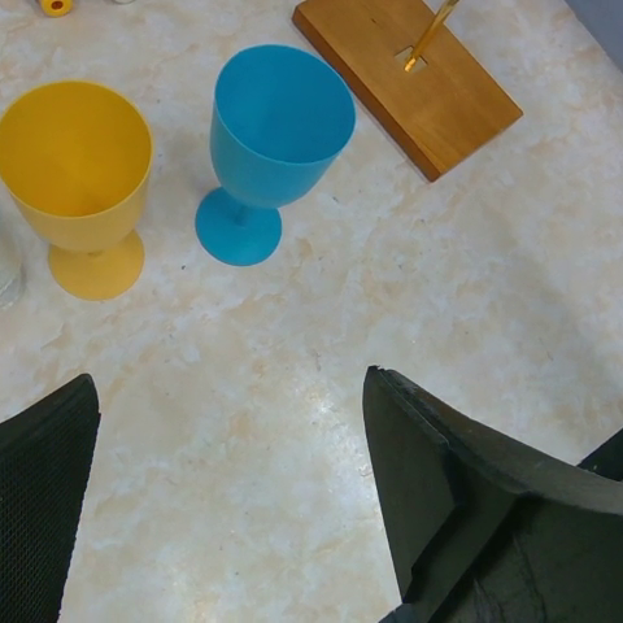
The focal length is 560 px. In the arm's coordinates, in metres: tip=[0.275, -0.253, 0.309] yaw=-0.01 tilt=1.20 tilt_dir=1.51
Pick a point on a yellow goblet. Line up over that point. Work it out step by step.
Yellow goblet: at (73, 135)
Going straight down, the gripper lands at: (178, 458)
Gap right in the picture ≈ -0.078 m
Gap up in the picture ≈ 0.178 m
Picture right, in the arm's axes = (cos(yaw), sin(yaw)) = (cos(-0.01), sin(-0.01)) = (1.000, -0.010)
Picture up, in the arm's axes = (-sin(yaw), cos(yaw)) = (0.010, 1.000)
Move = gap right × picture right + gap up × picture up = -0.078 × (1.000, -0.010) + 0.178 × (0.010, 1.000) = (-0.076, 0.179) m
New position = tip + move = (0.275, -0.253) + (-0.076, 0.179) = (0.199, -0.074) m
Distance to move = √((-0.076)² + 0.179²) = 0.194 m
Lined up before moving (within 0.02 m)? 0.194 ≥ 0.02, so no
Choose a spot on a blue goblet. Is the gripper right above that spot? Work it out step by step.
Blue goblet: at (283, 104)
Going straight down, the gripper lands at: (178, 458)
Gap right in the picture ≈ 0.055 m
Gap up in the picture ≈ 0.223 m
Picture right, in the arm's axes = (cos(yaw), sin(yaw)) = (cos(-0.01), sin(-0.01)) = (1.000, -0.010)
Picture up, in the arm's axes = (-sin(yaw), cos(yaw)) = (0.010, 1.000)
Move = gap right × picture right + gap up × picture up = 0.055 × (1.000, -0.010) + 0.223 × (0.010, 1.000) = (0.057, 0.222) m
New position = tip + move = (0.275, -0.253) + (0.057, 0.222) = (0.332, -0.031) m
Distance to move = √(0.057² + 0.222²) = 0.229 m
Lined up (within 0.02 m)? 0.229 ≥ 0.02, so no
